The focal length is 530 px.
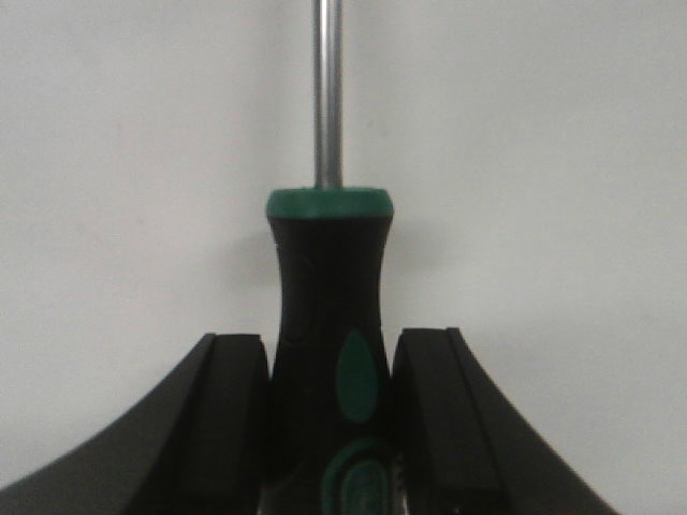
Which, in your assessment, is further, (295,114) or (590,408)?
(590,408)

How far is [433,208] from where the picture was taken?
16.1 centimetres

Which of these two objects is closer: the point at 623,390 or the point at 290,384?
the point at 290,384

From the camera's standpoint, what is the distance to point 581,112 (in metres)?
0.157

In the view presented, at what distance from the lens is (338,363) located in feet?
0.312

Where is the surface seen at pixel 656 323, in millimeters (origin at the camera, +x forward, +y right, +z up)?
(172, 105, -29)

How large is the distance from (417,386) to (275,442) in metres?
0.029

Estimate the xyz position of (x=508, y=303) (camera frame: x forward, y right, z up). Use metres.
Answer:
(0.168, 0.056, -0.022)

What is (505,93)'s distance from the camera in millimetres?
155

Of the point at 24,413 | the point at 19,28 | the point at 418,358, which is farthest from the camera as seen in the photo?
the point at 24,413

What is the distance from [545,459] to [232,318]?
11.2cm

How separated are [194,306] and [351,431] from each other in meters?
0.084

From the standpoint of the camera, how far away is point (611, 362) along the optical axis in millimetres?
174

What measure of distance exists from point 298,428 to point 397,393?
0.063ft

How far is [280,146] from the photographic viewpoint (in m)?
0.154

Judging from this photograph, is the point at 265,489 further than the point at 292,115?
No

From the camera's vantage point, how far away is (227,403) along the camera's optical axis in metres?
0.083

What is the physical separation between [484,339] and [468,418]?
0.099 m

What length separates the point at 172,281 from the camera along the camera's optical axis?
0.161m

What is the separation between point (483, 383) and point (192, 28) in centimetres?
11.8

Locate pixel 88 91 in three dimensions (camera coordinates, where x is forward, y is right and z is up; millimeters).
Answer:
(149, -68, 40)

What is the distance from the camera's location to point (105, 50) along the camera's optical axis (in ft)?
0.480

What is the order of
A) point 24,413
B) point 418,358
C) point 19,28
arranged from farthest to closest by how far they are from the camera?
1. point 24,413
2. point 19,28
3. point 418,358
